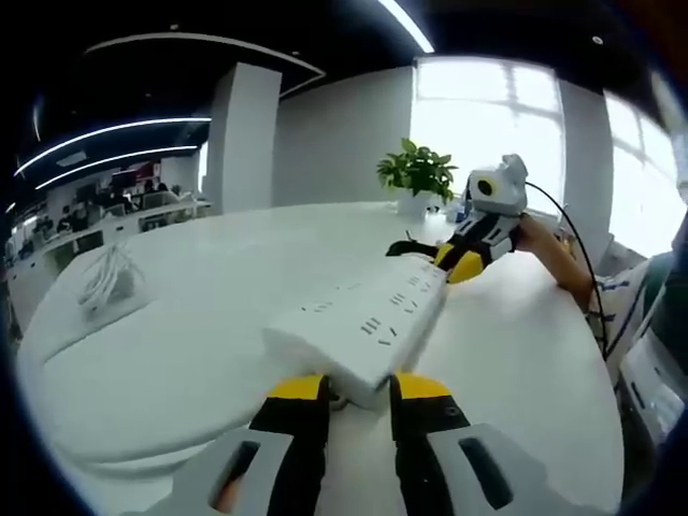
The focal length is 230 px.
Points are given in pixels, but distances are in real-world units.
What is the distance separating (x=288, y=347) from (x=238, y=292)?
0.463 feet

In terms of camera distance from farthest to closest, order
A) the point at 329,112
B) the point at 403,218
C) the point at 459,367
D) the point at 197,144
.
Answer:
the point at 197,144 > the point at 329,112 > the point at 403,218 > the point at 459,367

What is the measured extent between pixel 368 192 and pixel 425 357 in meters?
2.658

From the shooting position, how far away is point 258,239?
1.521 feet

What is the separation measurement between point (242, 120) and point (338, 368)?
9.608ft

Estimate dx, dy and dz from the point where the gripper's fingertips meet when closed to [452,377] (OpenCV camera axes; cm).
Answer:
(7.2, 2.6, 1.5)

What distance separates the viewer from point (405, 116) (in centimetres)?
207.2

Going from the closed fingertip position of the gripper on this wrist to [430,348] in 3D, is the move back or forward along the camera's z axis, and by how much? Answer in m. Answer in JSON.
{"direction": "forward", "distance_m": 0.046}

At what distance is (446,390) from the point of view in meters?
0.085

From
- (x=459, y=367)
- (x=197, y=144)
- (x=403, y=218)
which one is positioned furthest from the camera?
(x=197, y=144)

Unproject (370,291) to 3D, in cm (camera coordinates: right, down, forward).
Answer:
(1.3, 1.7, 18.7)

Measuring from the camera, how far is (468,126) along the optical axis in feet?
5.814

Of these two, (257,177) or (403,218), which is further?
(257,177)

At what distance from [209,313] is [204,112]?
4712 millimetres

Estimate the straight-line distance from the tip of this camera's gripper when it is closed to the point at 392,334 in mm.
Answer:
36

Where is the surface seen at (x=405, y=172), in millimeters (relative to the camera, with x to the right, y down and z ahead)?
(223, -432, 915)

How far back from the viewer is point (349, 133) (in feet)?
8.198

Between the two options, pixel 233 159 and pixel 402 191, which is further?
pixel 233 159

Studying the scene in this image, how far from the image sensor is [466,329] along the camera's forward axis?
0.641ft

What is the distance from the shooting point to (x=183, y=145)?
11.821 ft

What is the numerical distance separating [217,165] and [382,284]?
284.4cm

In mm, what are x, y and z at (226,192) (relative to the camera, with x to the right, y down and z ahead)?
(-1489, -905, 2220)

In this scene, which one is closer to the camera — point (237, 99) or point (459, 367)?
point (459, 367)

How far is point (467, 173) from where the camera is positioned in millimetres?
1964

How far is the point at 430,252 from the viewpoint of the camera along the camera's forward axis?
37.6cm

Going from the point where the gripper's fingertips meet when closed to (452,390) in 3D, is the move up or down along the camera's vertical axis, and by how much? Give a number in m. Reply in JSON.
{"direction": "down", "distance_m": 0.030}

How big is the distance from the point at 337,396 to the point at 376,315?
0.064m
